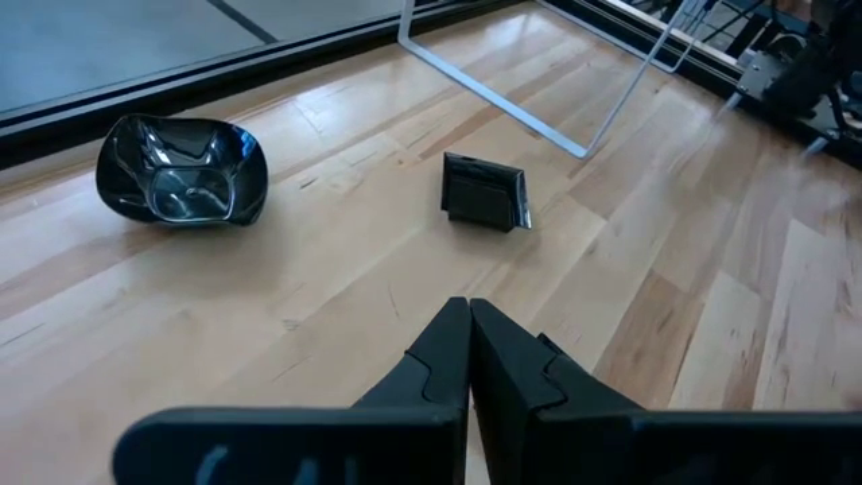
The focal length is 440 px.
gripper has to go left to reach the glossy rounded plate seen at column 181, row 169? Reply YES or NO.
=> YES
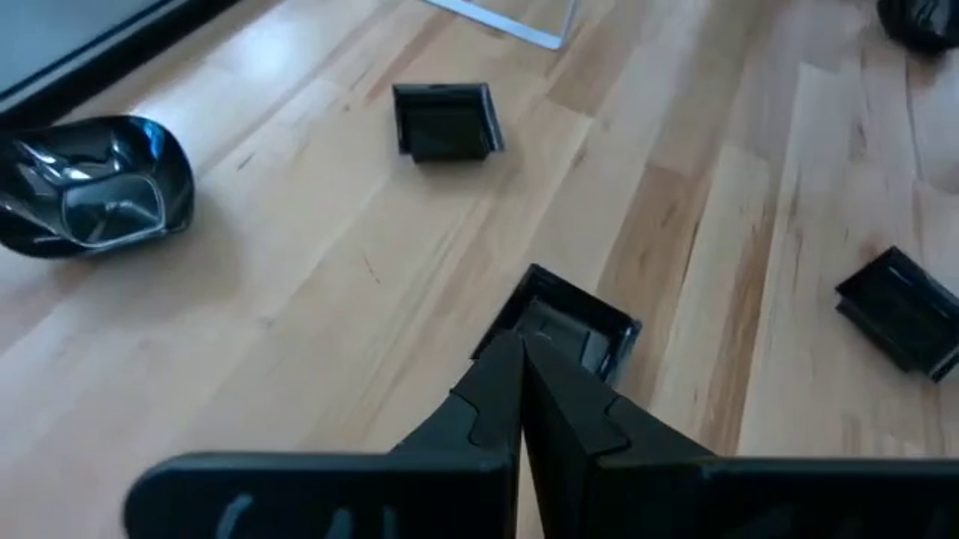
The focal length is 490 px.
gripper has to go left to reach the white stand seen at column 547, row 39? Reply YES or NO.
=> NO
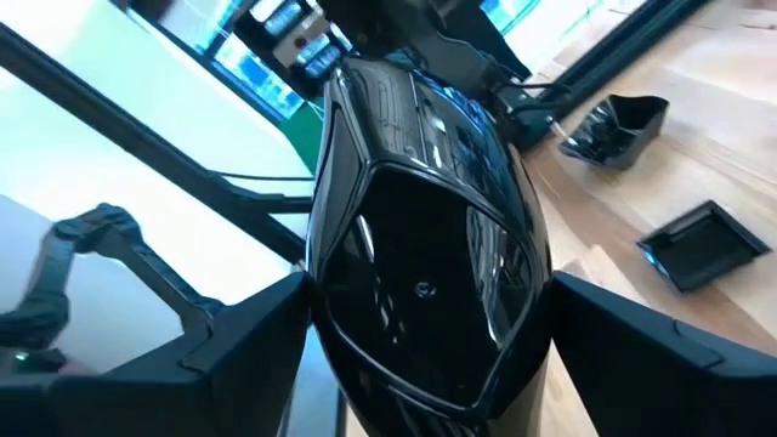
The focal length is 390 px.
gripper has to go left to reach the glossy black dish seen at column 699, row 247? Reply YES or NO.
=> NO
